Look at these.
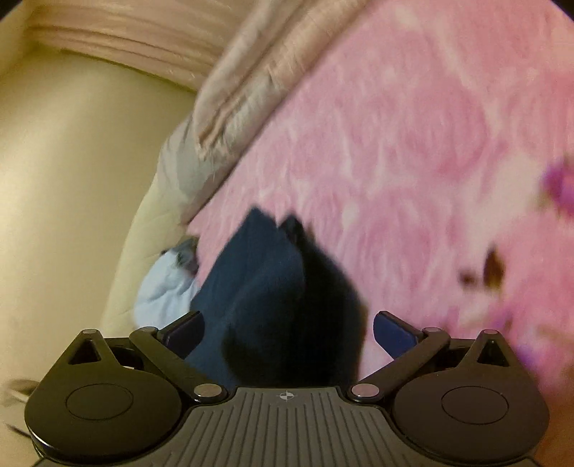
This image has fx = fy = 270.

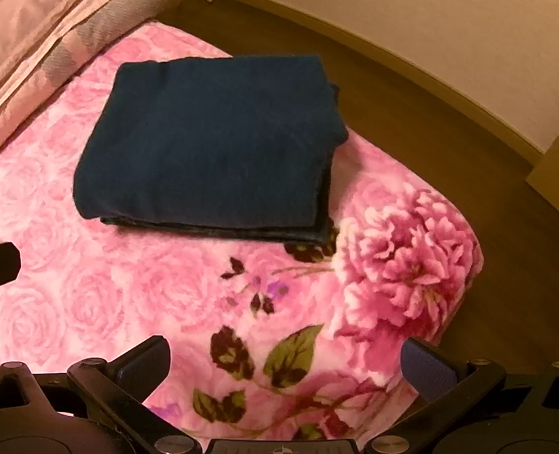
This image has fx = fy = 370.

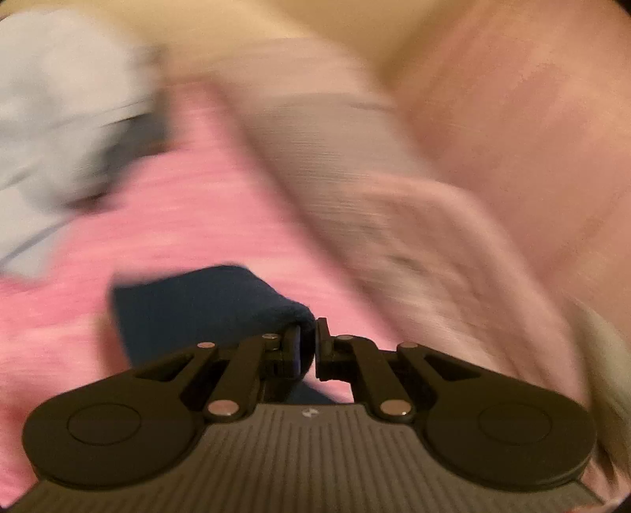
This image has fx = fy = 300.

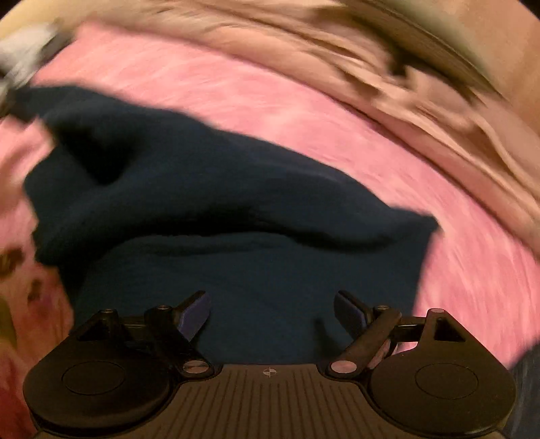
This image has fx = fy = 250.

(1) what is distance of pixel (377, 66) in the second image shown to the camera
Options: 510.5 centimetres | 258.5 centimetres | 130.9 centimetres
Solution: 130.9 centimetres
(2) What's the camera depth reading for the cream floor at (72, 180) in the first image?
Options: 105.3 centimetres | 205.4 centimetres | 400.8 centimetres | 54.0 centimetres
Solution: 105.3 centimetres
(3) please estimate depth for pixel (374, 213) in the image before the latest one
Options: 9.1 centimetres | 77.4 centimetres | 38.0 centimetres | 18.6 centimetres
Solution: 38.0 centimetres
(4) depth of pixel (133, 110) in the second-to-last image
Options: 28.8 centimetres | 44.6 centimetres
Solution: 28.8 centimetres
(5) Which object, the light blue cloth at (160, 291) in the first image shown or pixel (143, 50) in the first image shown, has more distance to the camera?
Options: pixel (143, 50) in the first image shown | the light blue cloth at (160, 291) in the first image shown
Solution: pixel (143, 50) in the first image shown
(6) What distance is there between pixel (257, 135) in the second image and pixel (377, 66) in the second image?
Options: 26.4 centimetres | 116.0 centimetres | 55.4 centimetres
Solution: 116.0 centimetres
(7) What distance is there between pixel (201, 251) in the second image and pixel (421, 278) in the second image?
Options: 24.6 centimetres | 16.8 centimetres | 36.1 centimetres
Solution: 24.6 centimetres
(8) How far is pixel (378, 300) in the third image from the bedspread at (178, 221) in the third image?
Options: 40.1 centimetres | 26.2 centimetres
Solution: 26.2 centimetres
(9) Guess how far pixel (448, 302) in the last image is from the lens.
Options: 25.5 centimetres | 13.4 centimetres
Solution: 25.5 centimetres
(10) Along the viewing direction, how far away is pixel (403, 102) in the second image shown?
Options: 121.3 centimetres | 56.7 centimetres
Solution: 121.3 centimetres
